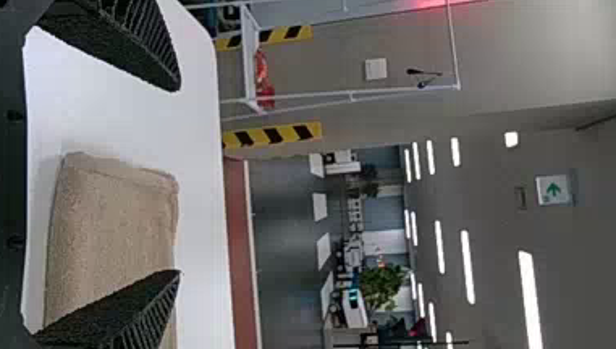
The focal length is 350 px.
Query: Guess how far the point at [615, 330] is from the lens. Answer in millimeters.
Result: Somewhere near 2342mm.
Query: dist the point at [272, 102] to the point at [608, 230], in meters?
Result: 2.451m
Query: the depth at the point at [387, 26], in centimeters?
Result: Approximately 209.8cm.
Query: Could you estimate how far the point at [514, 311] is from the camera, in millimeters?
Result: About 4077mm from the camera.
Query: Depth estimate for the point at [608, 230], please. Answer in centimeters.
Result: The camera is 233.4cm from the point at [608, 230].
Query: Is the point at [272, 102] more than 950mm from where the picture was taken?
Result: Yes
